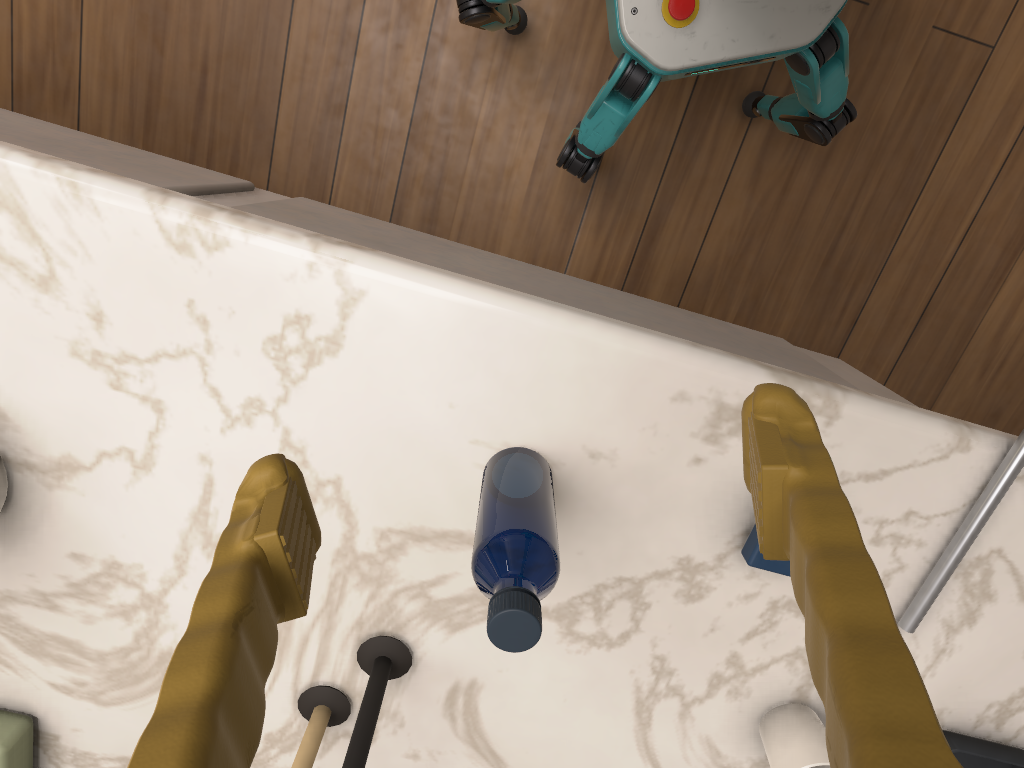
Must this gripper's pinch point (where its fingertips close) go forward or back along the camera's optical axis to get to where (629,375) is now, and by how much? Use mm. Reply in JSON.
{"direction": "forward", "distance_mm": 244}

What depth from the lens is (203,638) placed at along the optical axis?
10.9 cm

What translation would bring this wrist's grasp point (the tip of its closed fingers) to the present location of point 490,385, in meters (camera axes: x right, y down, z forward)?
(-0.018, -0.024, 0.248)

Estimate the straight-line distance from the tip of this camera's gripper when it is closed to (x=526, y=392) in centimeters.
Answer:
25.1

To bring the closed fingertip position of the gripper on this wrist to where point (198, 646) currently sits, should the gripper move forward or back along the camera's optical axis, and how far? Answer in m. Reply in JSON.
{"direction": "back", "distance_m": 0.068}

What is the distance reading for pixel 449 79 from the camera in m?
1.165

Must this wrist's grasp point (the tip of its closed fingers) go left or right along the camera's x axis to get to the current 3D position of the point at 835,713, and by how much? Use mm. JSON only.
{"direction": "right", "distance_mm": 41}

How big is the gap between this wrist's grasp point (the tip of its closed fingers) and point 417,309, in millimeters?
252

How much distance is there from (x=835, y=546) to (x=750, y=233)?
4.200 ft

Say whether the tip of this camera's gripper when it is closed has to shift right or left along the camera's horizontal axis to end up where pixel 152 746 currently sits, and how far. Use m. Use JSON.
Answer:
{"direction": "left", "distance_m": 0.056}

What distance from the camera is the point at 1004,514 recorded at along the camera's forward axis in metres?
0.451

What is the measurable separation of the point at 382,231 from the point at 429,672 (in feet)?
2.381

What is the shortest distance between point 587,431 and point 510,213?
90.8cm

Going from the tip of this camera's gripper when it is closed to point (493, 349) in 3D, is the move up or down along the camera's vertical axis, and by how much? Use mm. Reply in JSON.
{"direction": "up", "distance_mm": 49}

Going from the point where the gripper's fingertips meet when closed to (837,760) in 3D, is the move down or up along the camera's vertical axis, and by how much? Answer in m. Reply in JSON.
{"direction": "down", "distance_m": 0.027}

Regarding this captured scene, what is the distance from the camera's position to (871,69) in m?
1.145

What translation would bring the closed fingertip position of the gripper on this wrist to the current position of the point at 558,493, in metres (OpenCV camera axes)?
(0.033, 0.059, 0.278)

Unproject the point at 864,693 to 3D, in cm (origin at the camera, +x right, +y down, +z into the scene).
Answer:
(4.6, 4.0, 7.8)

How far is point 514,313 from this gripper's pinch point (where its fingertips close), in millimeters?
242

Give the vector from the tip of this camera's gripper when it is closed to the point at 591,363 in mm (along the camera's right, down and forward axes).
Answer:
(53, -39, 241)
